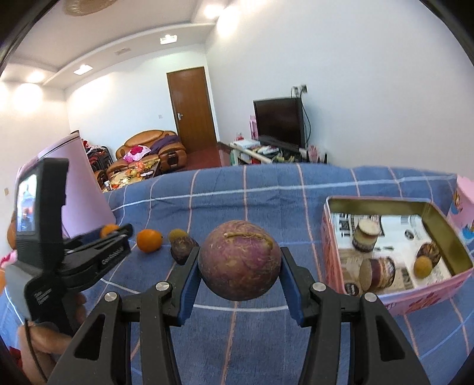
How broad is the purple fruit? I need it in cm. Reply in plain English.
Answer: Edge to edge, the purple fruit spans 4.4 cm.
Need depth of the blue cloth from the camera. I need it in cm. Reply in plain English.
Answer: The blue cloth lies at roughly 27.9 cm from the camera.
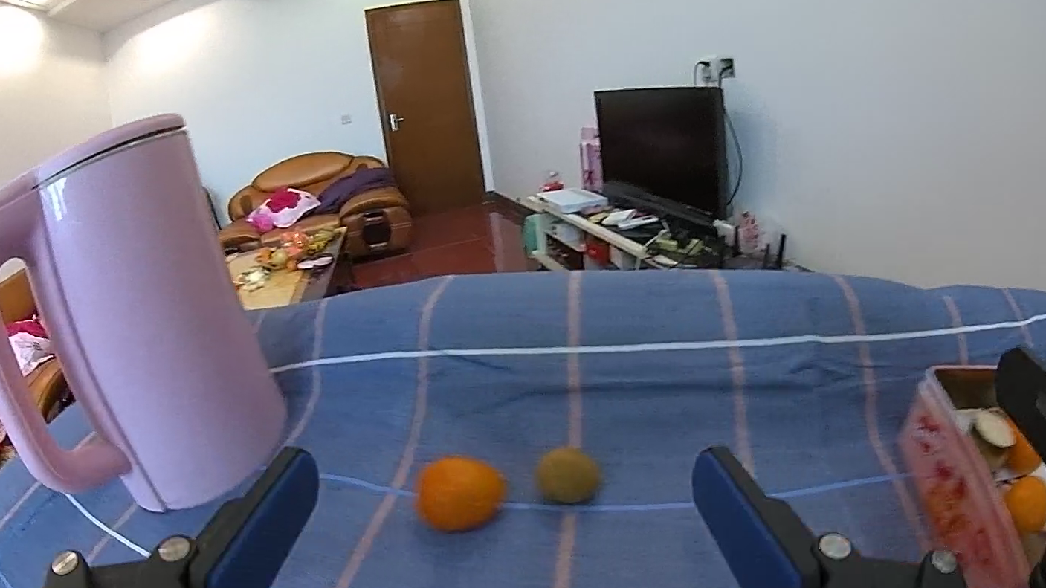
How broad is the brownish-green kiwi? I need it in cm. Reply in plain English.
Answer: Edge to edge, the brownish-green kiwi spans 3.1 cm.
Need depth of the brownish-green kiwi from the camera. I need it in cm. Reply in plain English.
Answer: The brownish-green kiwi lies at roughly 19.7 cm from the camera.
